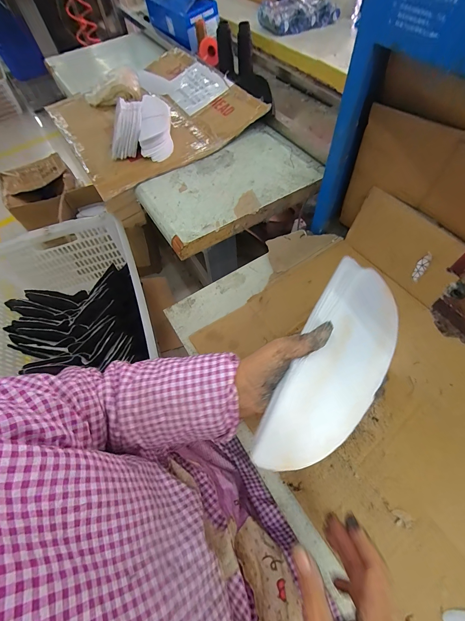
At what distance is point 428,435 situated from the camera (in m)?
0.405

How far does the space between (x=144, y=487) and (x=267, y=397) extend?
0.149m

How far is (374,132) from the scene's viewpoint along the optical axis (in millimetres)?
450

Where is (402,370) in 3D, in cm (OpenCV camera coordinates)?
(27.6, 9.7, 45.3)

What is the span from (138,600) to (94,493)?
0.248 ft

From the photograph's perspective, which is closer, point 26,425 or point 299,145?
point 26,425

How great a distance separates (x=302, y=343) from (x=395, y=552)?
31.0 cm

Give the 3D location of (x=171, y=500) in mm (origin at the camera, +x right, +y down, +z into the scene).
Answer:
(-64, 199, 294)

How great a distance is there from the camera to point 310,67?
83.9 cm

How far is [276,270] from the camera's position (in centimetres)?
57.7

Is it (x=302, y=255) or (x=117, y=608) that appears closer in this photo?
(x=117, y=608)

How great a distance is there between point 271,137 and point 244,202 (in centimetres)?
25.6

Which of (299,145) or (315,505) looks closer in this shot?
(315,505)

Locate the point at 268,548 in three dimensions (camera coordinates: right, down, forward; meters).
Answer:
(0.050, 0.334, 0.393)

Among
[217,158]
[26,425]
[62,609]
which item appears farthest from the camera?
[217,158]

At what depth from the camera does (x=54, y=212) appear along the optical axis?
1.370 m

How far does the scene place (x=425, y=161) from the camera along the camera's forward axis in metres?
0.418

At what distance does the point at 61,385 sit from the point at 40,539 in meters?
0.159

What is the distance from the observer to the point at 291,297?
1.766ft

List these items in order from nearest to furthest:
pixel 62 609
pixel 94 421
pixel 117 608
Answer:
pixel 62 609 < pixel 117 608 < pixel 94 421

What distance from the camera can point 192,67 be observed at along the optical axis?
879 mm

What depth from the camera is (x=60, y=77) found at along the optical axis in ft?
3.653

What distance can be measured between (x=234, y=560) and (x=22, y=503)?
271 mm
